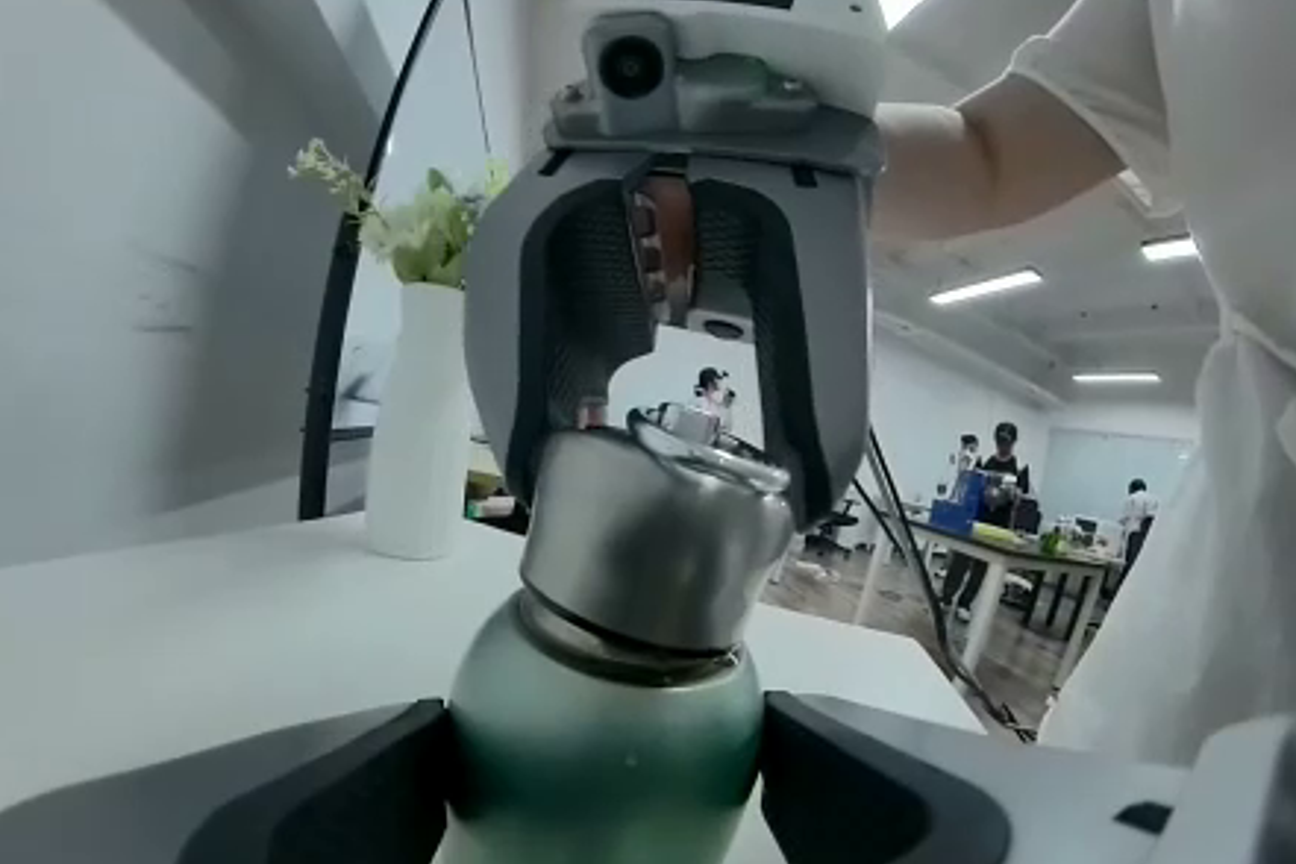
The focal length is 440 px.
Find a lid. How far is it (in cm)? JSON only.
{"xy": [656, 536], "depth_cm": 8.1}
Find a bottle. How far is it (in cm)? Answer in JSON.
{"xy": [606, 697], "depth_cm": 8.2}
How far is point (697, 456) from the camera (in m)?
0.081
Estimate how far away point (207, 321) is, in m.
0.617
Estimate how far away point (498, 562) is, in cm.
41.3
